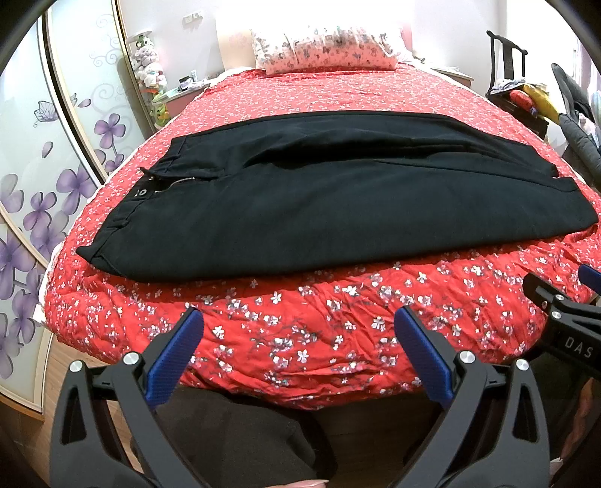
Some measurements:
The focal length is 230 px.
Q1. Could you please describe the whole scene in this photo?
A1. This is a bedroom seen through a wide, round-edged view, with a bed in the middle and a dark garment spread out on top of it. A wardrobe with a floral design stands on the left, and a chair with some items on it is on the right. Black gripper fingers with blue pads reach in from the bottom.

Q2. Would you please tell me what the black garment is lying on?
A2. The black garment is lying on the bed.

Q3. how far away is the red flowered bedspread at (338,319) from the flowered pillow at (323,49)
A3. 118.6 cm

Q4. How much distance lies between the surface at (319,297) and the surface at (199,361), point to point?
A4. 11.2 cm

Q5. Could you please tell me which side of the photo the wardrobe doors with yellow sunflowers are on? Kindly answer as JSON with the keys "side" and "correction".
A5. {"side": "left", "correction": "The flowers on the doors are purple, and they are not sunflowers."}

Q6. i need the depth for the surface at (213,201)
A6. 26.3 cm

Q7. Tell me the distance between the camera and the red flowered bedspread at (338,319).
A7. 16.2 cm

